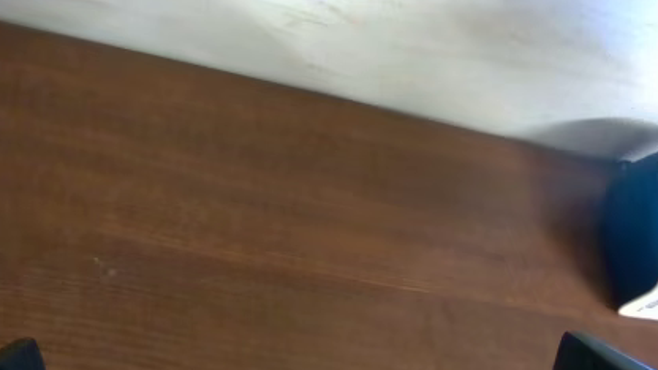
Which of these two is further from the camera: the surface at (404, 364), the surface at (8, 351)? The surface at (404, 364) is more distant.
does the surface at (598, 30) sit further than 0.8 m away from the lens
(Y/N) N
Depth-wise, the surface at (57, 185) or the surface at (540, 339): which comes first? Should be the surface at (57, 185).
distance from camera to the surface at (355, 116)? I'd estimate 0.425 m.
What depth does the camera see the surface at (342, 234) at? The camera is 0.379 m from the surface at (342, 234).
